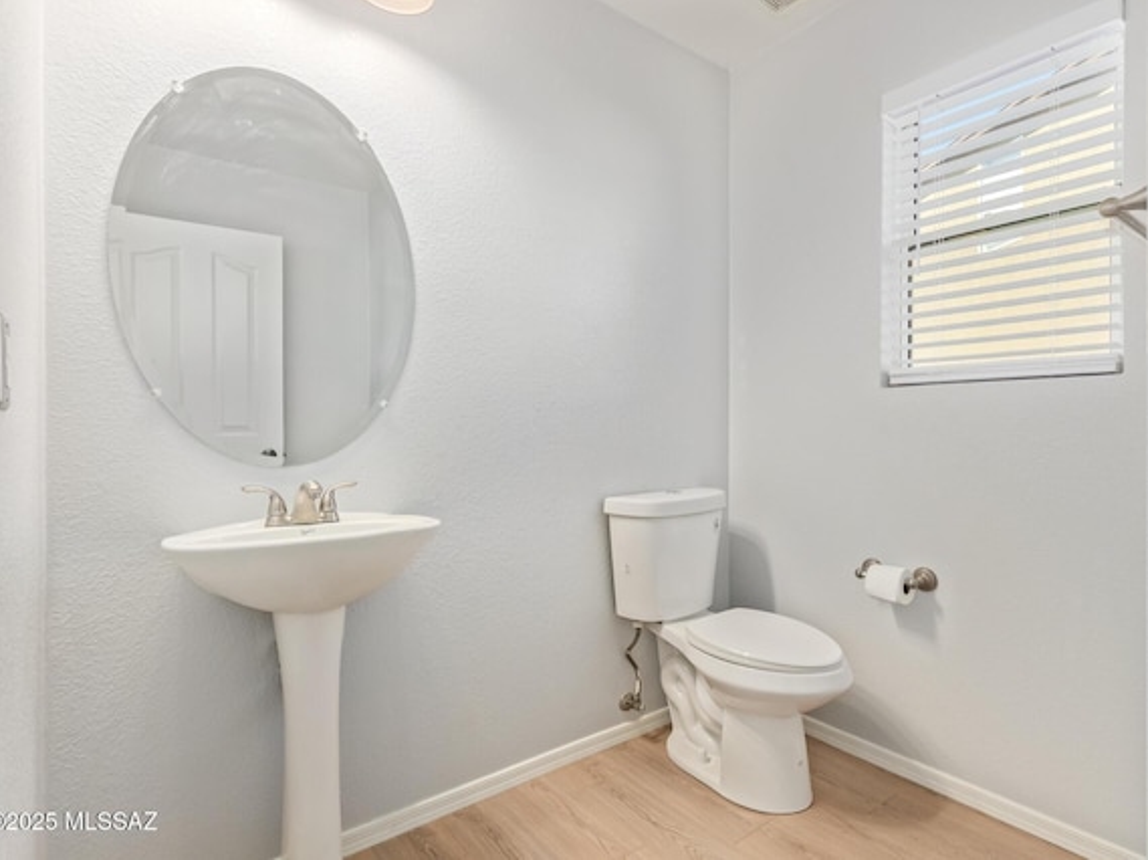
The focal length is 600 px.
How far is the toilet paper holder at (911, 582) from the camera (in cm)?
176.5
